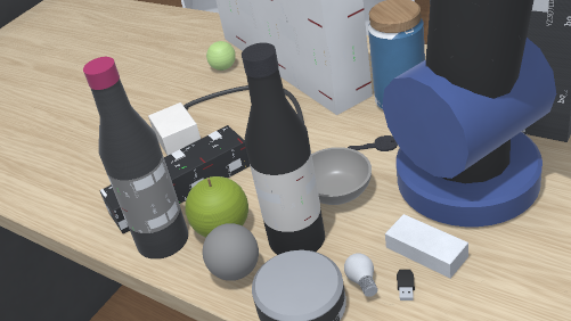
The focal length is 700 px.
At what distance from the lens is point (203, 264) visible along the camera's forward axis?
73.8cm

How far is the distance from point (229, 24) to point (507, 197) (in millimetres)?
519

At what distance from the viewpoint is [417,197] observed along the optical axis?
28.85 inches

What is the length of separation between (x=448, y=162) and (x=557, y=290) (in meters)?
0.146

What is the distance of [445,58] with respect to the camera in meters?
0.637

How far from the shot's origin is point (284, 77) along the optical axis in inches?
38.59

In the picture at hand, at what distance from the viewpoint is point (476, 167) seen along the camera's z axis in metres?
0.711

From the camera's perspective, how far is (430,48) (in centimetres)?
65.3

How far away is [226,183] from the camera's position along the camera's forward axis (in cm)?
74.0

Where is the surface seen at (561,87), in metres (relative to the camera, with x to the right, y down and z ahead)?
(0.285, -0.077, 0.760)

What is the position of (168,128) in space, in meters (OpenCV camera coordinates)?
(-0.149, -0.041, 0.880)

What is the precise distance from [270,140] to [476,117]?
18.5 centimetres

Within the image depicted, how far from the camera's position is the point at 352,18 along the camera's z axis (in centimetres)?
83.8

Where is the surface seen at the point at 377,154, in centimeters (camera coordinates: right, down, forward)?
(10.7, -0.8, 83.3)

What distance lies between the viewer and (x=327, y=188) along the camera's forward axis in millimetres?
794
